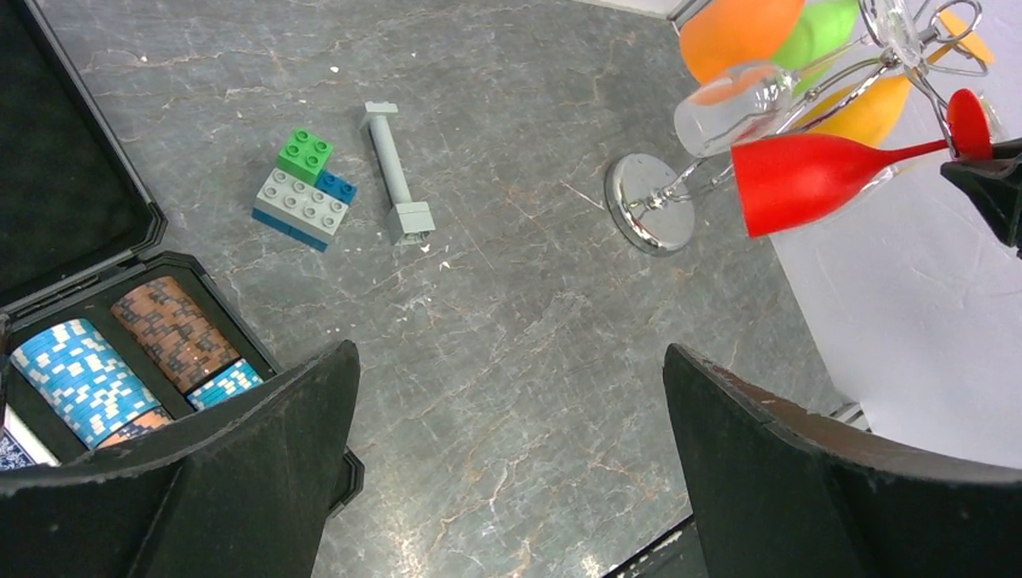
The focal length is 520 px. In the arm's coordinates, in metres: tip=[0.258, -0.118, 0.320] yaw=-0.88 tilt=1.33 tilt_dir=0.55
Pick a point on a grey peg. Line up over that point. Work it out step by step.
Grey peg: at (410, 219)
Going straight down, the gripper lands at: (317, 455)
Error right in the picture ~ 0.045 m
Error up in the picture ~ 0.203 m
Picture right, in the arm's axes = (cos(yaw), sin(yaw)) = (cos(-0.88), sin(-0.88)) = (0.637, -0.771)
Picture up, in the arm's axes = (-sin(yaw), cos(yaw)) = (0.771, 0.637)
Move = error right * picture right + error up * picture up = 0.045 * (0.637, -0.771) + 0.203 * (0.771, 0.637) = (0.185, 0.095) m
Target = tip + move = (0.258, -0.118) + (0.185, 0.095) = (0.443, -0.023) m
Length of the move = sqrt(0.185**2 + 0.095**2) = 0.208 m
Already lined up (within 0.02 m)? 0.208 >= 0.02, so no
